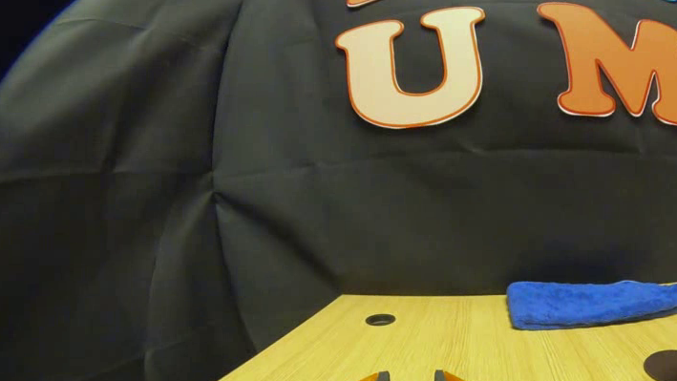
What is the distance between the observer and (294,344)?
450mm

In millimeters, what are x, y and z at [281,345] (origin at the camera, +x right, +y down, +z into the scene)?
(-110, 285, 449)

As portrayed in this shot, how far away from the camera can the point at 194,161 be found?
0.644 m

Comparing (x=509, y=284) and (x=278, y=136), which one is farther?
(x=278, y=136)

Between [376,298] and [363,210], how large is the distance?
0.761 feet

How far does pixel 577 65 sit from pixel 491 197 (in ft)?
1.211

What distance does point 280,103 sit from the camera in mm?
676

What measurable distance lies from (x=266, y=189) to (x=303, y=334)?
36.2 cm

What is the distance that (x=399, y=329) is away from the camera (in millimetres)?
473

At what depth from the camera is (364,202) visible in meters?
0.643

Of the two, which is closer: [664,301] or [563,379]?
[563,379]

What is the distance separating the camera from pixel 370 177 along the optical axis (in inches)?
24.90

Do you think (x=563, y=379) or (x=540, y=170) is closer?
(x=563, y=379)

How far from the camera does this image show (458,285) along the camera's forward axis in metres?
0.584

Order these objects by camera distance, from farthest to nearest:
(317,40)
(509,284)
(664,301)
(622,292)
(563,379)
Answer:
(317,40)
(509,284)
(622,292)
(664,301)
(563,379)

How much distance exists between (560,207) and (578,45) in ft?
1.295

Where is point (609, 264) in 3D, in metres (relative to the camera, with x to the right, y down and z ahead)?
(0.541, 0.145, 0.419)

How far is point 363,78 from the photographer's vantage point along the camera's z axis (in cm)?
62.0

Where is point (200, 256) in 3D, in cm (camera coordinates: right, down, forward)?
(-31.8, 14.8, 62.6)

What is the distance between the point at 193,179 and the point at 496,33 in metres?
0.720

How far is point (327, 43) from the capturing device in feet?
2.118

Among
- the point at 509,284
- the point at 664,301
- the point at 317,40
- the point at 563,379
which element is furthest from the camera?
the point at 317,40

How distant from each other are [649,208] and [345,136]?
0.660 meters
